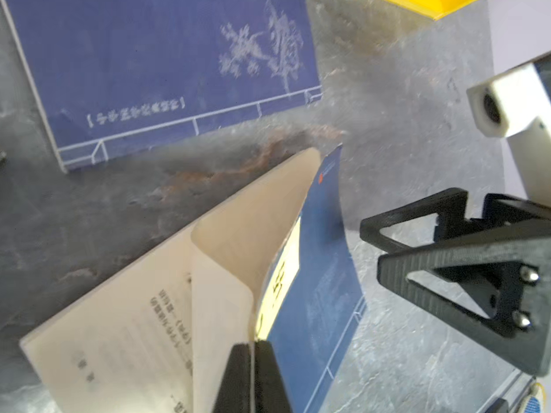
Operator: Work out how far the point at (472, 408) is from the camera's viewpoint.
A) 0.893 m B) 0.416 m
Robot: B
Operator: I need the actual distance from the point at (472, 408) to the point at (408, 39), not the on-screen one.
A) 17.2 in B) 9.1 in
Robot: A
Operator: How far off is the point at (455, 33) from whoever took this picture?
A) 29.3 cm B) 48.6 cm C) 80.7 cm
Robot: B
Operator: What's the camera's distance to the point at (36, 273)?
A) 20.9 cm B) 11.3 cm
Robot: B
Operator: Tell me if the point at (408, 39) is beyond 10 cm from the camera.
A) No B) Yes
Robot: B
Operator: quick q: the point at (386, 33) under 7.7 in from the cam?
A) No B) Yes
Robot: A
